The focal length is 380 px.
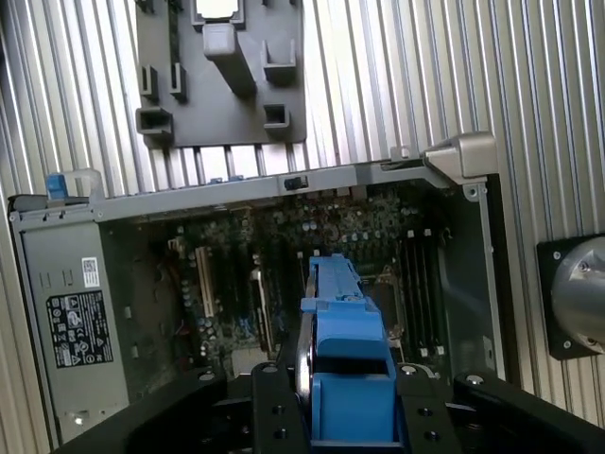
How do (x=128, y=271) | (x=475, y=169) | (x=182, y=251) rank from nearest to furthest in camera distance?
(x=475, y=169)
(x=128, y=271)
(x=182, y=251)

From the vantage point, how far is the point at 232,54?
0.334 metres

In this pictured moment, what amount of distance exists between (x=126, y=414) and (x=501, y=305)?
0.343m

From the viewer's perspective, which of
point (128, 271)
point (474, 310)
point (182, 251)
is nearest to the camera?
point (128, 271)

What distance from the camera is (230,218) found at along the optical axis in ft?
1.536

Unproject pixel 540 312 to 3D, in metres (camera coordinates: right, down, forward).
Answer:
(0.320, 0.108, 0.498)

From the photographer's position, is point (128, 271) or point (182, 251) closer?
point (128, 271)

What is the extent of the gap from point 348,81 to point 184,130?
0.215m

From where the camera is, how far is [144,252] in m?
0.397

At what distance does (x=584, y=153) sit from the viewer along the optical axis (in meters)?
0.480

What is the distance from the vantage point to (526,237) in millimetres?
488

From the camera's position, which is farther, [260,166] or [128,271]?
[260,166]

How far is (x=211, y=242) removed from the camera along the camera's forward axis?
0.469m

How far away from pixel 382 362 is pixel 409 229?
14.70 inches

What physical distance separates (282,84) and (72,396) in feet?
1.309

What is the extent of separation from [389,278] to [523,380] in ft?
0.807

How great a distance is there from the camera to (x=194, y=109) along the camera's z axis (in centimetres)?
46.7

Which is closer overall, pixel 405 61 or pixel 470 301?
pixel 470 301

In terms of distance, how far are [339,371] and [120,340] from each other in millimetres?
286

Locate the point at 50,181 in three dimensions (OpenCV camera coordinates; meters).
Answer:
(-0.215, -0.044, 0.316)

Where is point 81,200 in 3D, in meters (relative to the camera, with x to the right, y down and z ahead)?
(-0.195, -0.029, 0.328)

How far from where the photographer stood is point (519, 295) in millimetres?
496

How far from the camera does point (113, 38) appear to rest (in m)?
0.467
